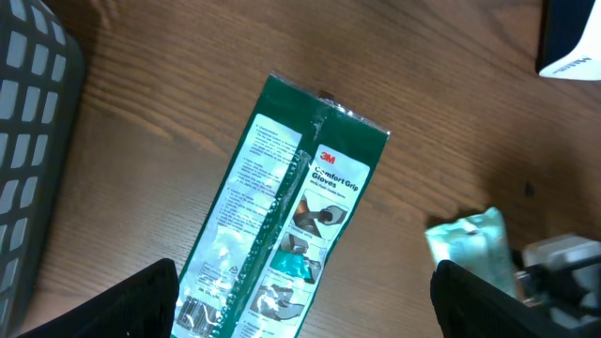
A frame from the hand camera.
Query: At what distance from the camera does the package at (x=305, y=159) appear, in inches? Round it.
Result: Roughly 12 inches
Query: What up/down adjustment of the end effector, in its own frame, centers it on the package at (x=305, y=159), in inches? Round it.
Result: 2 inches down
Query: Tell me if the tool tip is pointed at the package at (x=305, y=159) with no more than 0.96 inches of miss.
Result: No
